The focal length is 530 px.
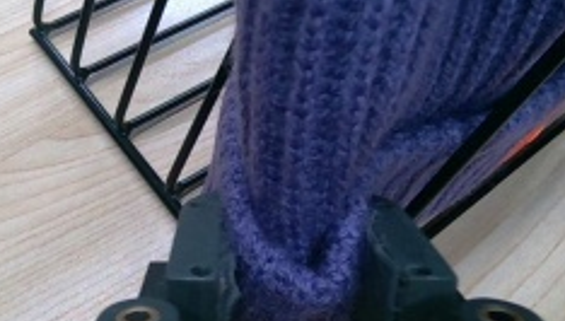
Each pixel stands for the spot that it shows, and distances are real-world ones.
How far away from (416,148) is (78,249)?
11.6 cm

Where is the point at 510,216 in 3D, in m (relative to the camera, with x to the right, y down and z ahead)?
(0.079, 0.020, 0.190)

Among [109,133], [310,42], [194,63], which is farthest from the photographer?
[194,63]

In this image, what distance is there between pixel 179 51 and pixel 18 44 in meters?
0.07

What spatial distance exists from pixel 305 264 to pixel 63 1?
0.19 m

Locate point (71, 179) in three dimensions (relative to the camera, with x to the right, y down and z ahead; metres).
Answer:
(-0.073, 0.007, 0.174)

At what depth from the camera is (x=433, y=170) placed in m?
0.10

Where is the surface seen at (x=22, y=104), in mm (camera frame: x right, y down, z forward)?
(-97, -21, 188)

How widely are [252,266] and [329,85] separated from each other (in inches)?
1.16

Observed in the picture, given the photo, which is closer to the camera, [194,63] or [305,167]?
[305,167]

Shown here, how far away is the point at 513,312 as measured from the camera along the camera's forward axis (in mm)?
69

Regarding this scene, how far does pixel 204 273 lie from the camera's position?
71mm

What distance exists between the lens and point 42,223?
164 mm

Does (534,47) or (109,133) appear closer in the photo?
(534,47)

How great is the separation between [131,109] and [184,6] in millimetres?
60

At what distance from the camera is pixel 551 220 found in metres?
0.19

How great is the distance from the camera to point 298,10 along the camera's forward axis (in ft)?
0.22

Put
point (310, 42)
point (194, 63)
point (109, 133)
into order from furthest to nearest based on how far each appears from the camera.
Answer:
point (194, 63) → point (109, 133) → point (310, 42)

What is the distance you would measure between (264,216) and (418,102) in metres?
0.03

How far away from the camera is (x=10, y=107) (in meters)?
0.19

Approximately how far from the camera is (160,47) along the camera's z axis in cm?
21.4

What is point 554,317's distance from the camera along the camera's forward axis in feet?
0.56
